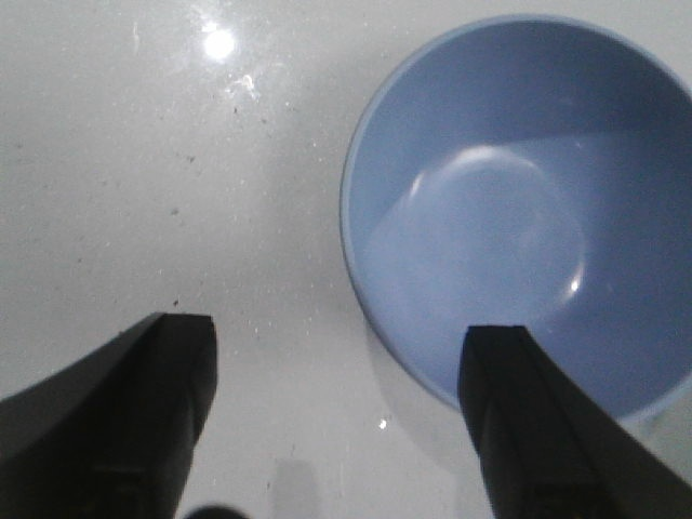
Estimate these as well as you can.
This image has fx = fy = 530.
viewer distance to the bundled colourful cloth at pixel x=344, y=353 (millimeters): no bundled colourful cloth in view
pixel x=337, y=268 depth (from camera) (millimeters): 224
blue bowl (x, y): x=519, y=207
